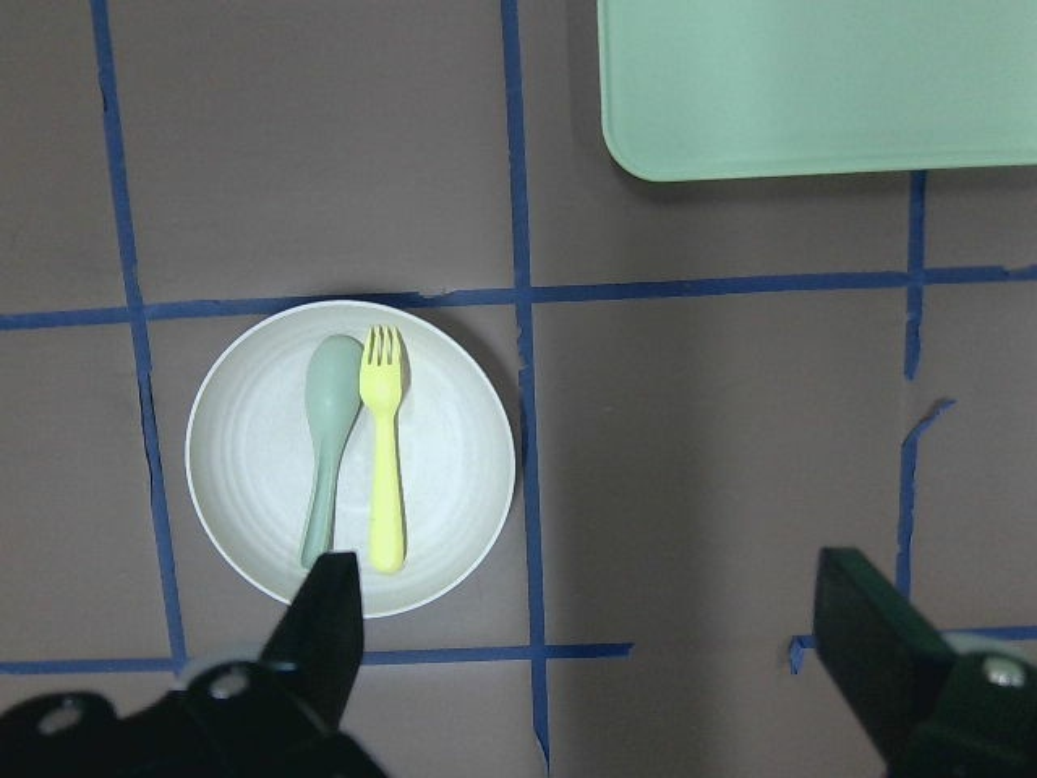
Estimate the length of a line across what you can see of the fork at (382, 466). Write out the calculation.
Real size ≈ 15.4 cm
Edge pixels: (381, 326), (383, 571)
Size in the image = √((383 − 381)² + (571 − 326)²) = 245 px
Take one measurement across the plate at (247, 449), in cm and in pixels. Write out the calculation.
Real size ≈ 19.6 cm
Edge pixels: (189, 428), (513, 484)
Size in the image = √((513 − 189)² + (484 − 428)²) = 329 px
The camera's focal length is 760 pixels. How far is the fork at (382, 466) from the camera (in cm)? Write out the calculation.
Distance from the camera = focal length × real size ÷ size in the image = 760 × 15.4 ÷ 245 = 47.8 cm
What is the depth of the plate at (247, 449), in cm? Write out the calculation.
Distance from the camera = focal length × real size ÷ size in the image = 760 × 19.6 ÷ 329 = 45.3 cm
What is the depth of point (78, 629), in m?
0.50
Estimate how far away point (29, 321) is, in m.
0.47
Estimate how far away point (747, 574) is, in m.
0.49
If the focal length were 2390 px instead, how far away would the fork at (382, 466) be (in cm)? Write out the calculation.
Distance from the camera = focal length × real size ÷ size in the image = 2390 × 15.4 ÷ 245 = 150.2 cm
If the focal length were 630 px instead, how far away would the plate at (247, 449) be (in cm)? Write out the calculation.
Distance from the camera = focal length × real size ÷ size in the image = 630 × 19.6 ÷ 329 = 37.5 cm
